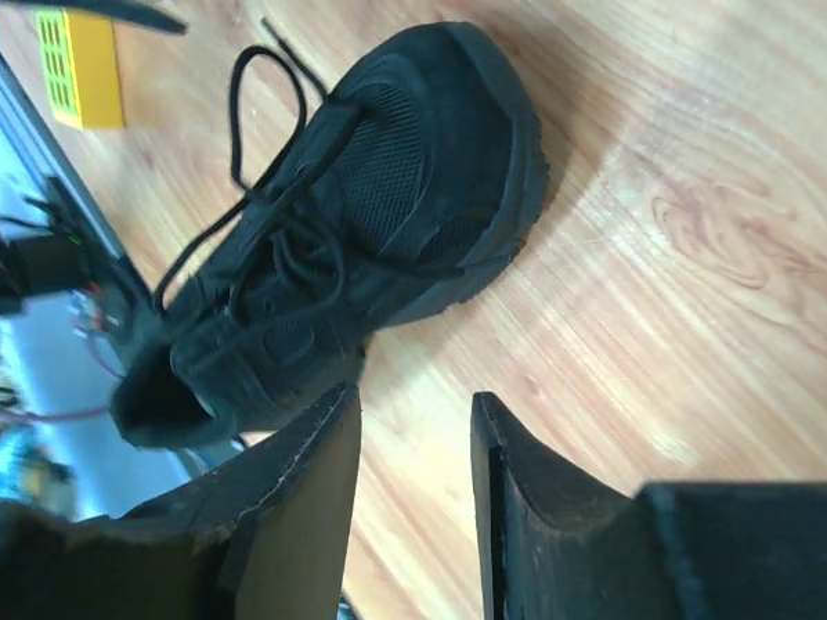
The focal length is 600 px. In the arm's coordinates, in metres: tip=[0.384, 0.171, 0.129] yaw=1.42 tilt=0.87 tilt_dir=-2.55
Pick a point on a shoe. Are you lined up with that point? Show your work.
Shoe: pixel (387, 213)
Spot straight below the gripper: (606, 310)
Error right in the picture ≈ -0.055 m
Error up in the picture ≈ 0.040 m
Picture right, in the arm's axes = (cos(yaw), sin(yaw)) = (cos(1.42), sin(1.42)) = (0.150, 0.989)
Picture up, in the arm's axes = (-sin(yaw), cos(yaw)) = (-0.989, 0.150)
Move = error right × picture right + error up × picture up = -0.055 × (0.150, 0.989) + 0.040 × (-0.989, 0.150) = (-0.048, -0.048) m
Goal = tip + move = (0.384, 0.171) + (-0.048, -0.048) = (0.336, 0.123) m
Distance to move = √((-0.048)² + (-0.048)²) = 0.068 m
Lined up (within 0.02 m)? 0.068 ≥ 0.02, so no
